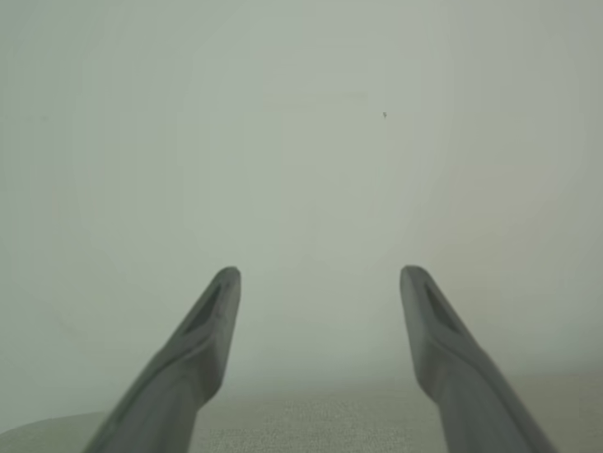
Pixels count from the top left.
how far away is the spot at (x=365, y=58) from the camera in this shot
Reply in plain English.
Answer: 0.430 meters.
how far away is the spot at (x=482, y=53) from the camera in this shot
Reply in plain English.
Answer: 0.428 meters.
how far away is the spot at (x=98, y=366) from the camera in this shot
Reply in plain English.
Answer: 0.508 meters.
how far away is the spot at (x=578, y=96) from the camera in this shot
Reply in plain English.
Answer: 0.437 meters.
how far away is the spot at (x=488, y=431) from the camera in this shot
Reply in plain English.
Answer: 0.062 meters.
